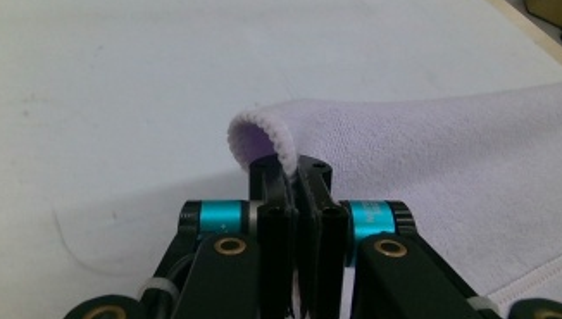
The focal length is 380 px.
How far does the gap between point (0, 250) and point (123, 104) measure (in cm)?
9.2

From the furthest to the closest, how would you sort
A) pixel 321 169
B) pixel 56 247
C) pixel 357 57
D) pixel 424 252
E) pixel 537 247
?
pixel 357 57
pixel 537 247
pixel 56 247
pixel 321 169
pixel 424 252

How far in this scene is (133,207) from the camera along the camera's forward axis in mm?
162

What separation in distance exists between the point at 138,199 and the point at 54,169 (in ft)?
0.131

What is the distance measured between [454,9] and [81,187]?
1.328 ft

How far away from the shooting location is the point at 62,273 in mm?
137

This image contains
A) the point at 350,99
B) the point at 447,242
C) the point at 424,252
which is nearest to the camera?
the point at 424,252

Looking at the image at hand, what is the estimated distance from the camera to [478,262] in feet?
0.649

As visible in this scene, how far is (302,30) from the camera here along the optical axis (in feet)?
0.960

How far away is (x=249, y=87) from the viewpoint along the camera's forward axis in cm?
23.5

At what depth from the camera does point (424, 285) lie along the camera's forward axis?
0.208 feet

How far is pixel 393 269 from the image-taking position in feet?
0.220

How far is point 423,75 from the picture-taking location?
1.013 feet

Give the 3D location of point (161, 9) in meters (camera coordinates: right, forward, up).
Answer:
(-0.083, 0.254, 0.103)

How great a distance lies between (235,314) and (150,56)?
203 millimetres

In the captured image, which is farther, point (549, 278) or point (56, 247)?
point (549, 278)

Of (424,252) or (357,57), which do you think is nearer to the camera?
(424,252)

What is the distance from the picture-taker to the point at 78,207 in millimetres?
154

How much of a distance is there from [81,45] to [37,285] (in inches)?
5.53

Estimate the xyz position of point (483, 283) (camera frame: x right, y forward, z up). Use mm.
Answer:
(101, 194, -62)

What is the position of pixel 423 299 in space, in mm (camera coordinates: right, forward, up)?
(22, 60, -22)

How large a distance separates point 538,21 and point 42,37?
2.773m

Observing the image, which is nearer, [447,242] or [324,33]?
[447,242]
